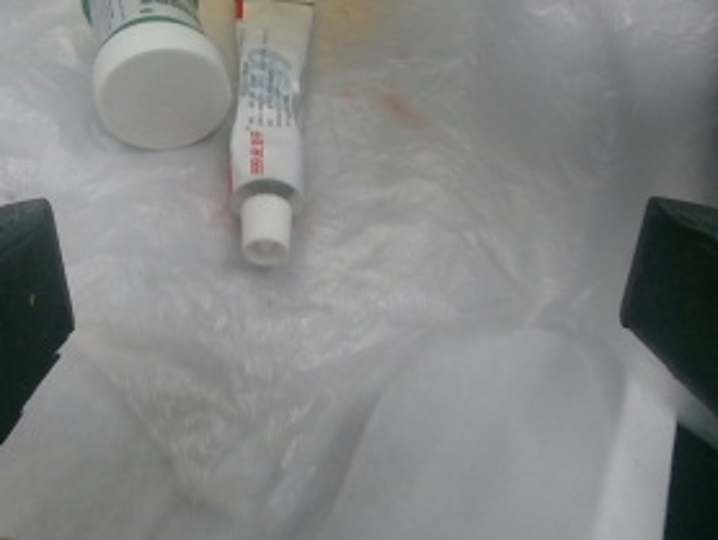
How much jaw opening does the white cap seen at (267, 207) require? I need it in cm. Reply in plain English. About 1.4 cm.
Of the white cap seen at (267, 207) and the tube seen at (275, 19), which sits deeper in the scene? Reply in plain English. I'd go with the tube.
Check the length of the white cap seen at (267, 207). I need it in cm. Reply in plain English. About 2.1 cm.
what is distance between the tube seen at (275, 19) and the white cap seen at (267, 207)
I need it in cm. Reply in plain English. Roughly 10.1 cm.
